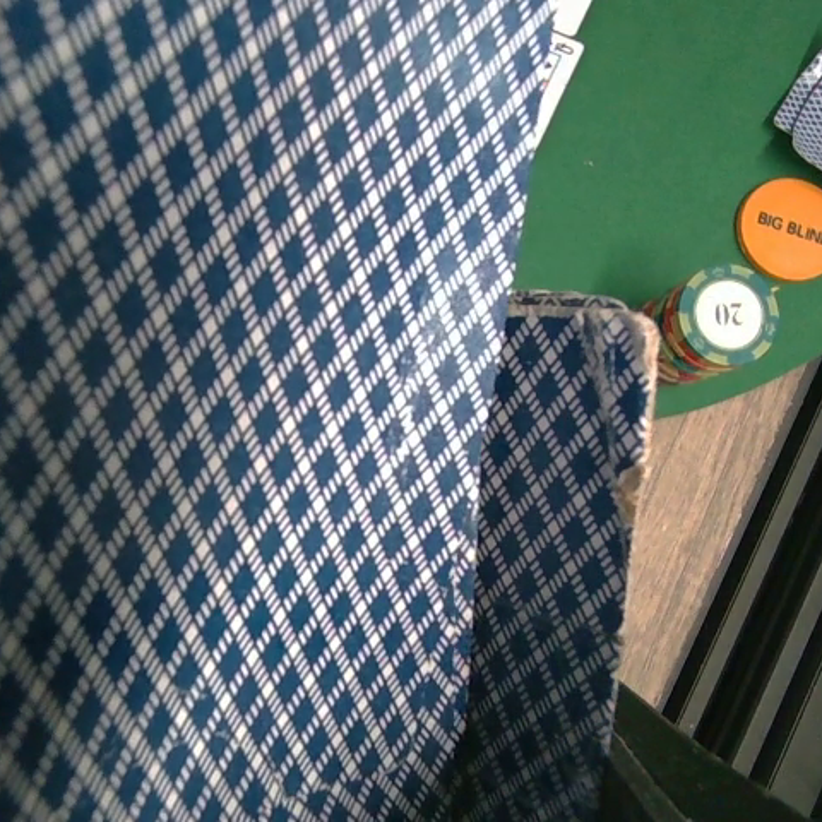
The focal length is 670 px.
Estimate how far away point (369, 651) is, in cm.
5.6
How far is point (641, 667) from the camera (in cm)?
28.9
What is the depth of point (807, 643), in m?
0.292
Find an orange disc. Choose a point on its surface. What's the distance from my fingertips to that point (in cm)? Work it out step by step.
Where the fingertips would meet: at (355, 661), depth ≈ 9.5 cm
Orange disc: at (792, 230), depth ≈ 30.5 cm
Forward = object depth − fingertip depth = 30.5 − 9.5 = 21.0 cm
Right of the fingertips ≈ 20.2 cm
Down from the fingertips ≈ -12.0 cm
Straight-line distance = √(forward² + right² + down²) = √(21.0² + 20.2² + (-12.0)²) = 31.5 cm
